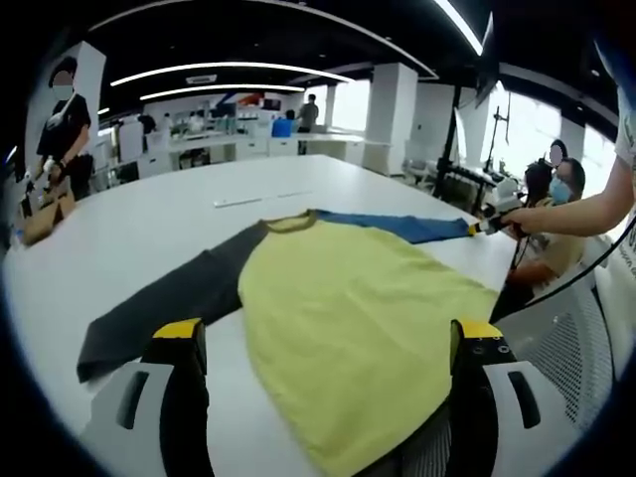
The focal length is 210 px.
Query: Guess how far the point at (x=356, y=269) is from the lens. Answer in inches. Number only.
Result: 13.3
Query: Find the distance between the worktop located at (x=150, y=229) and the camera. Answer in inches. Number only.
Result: 14.9
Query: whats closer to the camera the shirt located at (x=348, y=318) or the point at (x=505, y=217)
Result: shirt located at (x=348, y=318)
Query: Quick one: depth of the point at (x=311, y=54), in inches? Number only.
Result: 130.1
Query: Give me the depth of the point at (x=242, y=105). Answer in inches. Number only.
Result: 192.0
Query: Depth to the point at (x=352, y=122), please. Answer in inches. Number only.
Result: 192.5
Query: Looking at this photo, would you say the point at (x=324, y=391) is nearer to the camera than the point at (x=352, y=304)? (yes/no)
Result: yes
